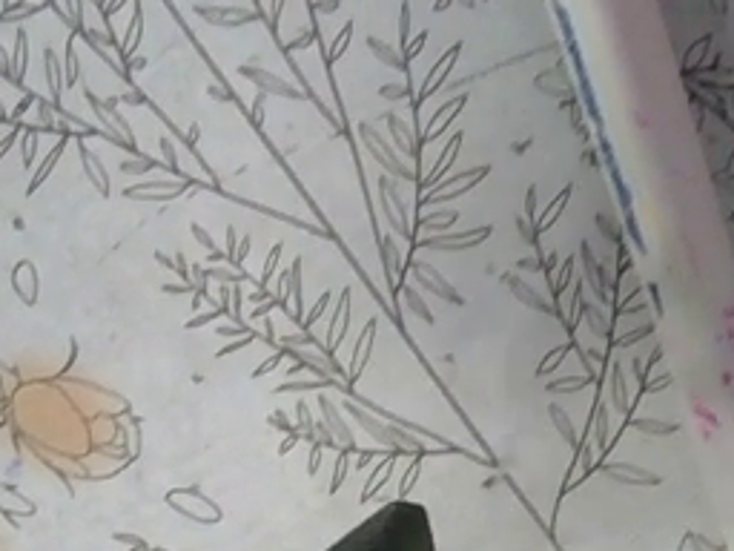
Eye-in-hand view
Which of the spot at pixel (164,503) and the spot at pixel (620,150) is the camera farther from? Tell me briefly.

The spot at pixel (164,503) is further away.

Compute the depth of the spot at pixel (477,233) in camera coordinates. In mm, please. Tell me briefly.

169 millimetres from the camera.

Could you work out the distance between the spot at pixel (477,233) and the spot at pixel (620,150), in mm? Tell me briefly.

Looks like 26 millimetres.

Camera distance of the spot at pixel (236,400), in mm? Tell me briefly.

It's about 184 millimetres away.

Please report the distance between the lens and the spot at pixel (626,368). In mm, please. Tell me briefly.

I'd say 170 millimetres.

